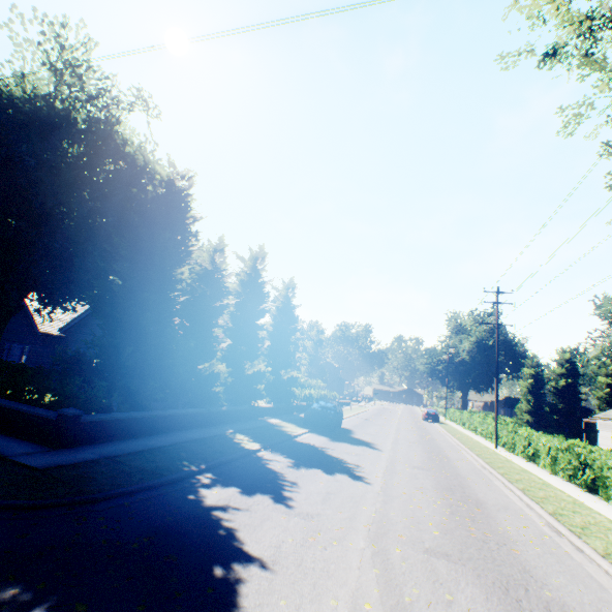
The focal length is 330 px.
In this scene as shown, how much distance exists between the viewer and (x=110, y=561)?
4.34 metres

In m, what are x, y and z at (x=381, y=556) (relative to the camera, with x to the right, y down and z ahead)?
(1.28, 4.22, 5.65)

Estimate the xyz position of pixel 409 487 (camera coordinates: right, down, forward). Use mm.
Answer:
(3191, 5574, 10294)

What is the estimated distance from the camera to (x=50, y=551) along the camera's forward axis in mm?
4348

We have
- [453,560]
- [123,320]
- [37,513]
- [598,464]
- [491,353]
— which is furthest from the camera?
[491,353]

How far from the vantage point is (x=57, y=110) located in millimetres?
11724

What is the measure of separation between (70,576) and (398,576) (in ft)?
14.6

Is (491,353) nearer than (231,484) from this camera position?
No

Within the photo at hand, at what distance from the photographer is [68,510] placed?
18.0 feet

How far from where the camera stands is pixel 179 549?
4880 millimetres

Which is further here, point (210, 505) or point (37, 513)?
point (210, 505)

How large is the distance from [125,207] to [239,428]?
11.3m

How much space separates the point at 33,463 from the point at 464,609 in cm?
842

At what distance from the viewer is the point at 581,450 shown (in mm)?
13919

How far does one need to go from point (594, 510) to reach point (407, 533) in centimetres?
826

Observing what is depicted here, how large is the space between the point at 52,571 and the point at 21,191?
11.6 metres

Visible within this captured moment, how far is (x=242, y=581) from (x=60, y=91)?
1584 cm

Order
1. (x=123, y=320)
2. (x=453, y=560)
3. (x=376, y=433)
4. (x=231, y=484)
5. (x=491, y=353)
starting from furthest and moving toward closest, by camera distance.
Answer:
(x=491, y=353)
(x=376, y=433)
(x=123, y=320)
(x=231, y=484)
(x=453, y=560)

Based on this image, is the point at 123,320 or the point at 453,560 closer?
the point at 453,560

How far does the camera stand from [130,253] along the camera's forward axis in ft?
41.1

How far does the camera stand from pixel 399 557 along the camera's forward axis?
5.72m

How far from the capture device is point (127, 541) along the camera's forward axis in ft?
16.0

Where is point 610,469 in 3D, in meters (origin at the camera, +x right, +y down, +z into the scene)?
(11.15, 6.00, 12.33)
